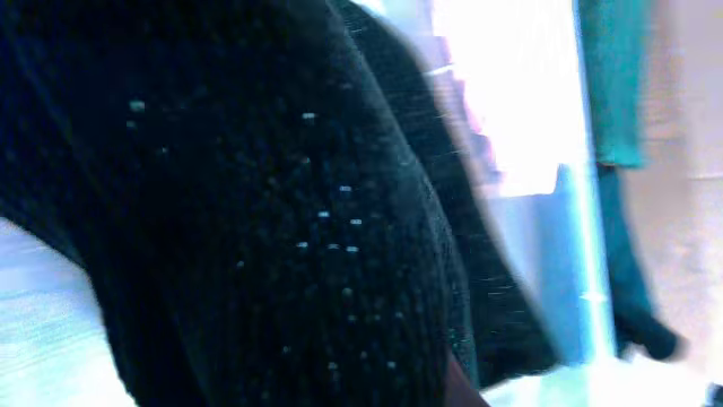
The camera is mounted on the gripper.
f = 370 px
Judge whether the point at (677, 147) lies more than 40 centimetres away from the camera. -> Yes
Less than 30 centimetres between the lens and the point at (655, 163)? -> No
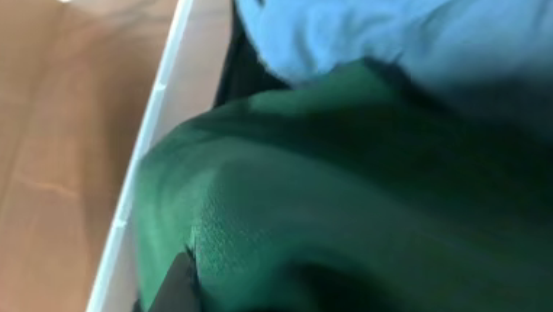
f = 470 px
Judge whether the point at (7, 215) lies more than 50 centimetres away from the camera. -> Yes
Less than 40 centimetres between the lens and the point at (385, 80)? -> Yes
